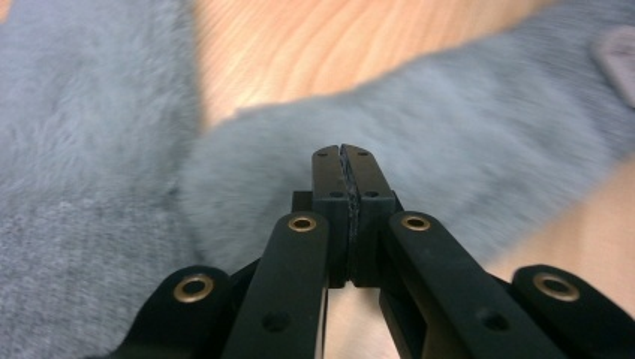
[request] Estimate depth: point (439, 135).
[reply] Its depth is about 16.6 centimeters.
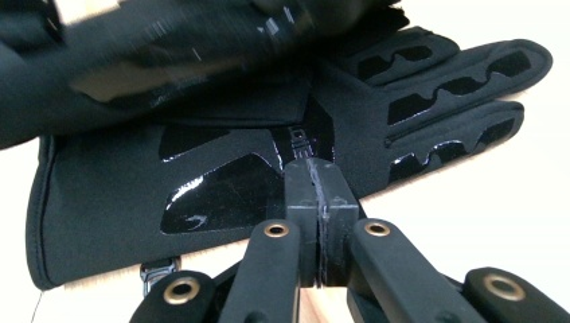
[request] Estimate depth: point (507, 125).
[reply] Its depth is about 12.1 centimeters.
